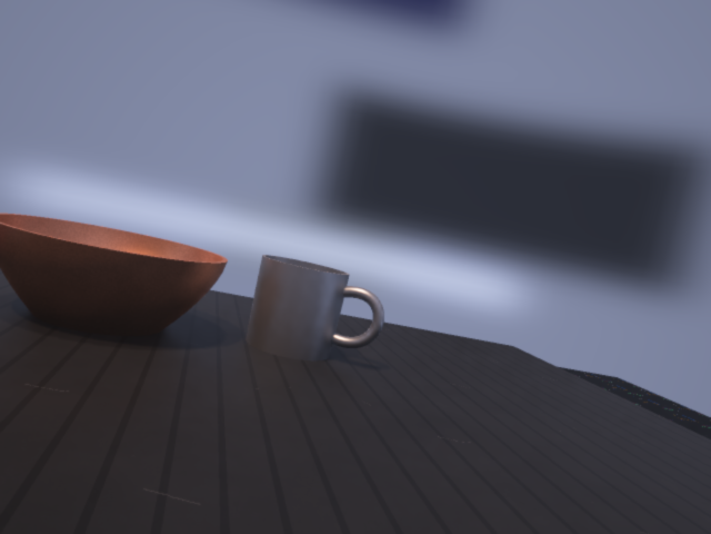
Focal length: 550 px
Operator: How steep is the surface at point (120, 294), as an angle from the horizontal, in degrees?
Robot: 59 deg.
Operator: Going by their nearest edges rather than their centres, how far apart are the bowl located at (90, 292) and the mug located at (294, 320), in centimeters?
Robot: 2.8 cm.
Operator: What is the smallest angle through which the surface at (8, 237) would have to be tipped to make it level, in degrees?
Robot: 76 deg.
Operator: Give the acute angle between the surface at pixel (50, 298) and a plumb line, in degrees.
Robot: 37 deg.
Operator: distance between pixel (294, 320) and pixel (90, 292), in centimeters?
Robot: 15.3 cm.
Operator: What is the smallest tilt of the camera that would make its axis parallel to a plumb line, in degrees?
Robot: 87 deg.
